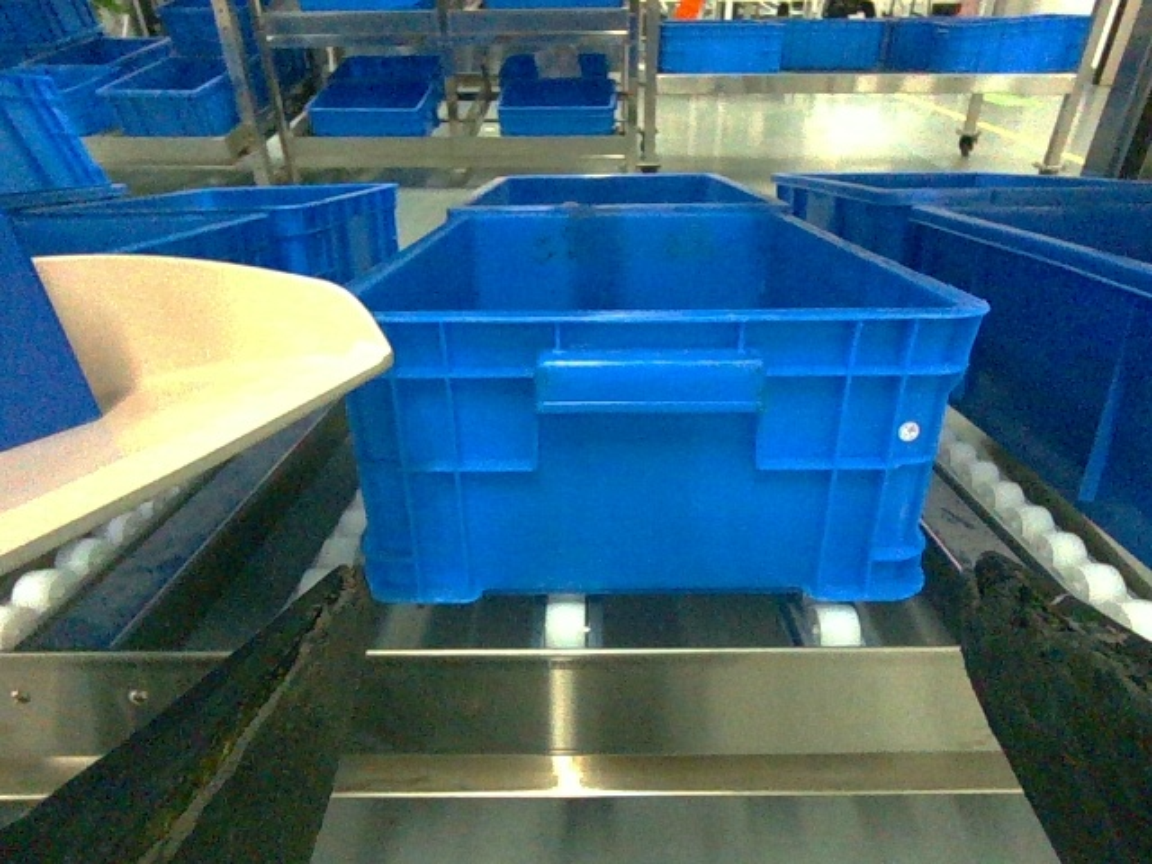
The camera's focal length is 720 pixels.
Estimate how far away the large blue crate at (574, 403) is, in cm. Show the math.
Real size ~ 28.7 cm
Edge pixels: (350, 405), (945, 402)
Apparent size = sqrt((945 - 350)**2 + (405 - 402)**2) = 595 px
Distance from the camera = focal length * real size / apparent size = 720 * 28.7 / 595 = 34.7 cm
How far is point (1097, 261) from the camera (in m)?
0.469
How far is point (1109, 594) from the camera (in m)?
0.413
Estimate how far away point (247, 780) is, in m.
0.071
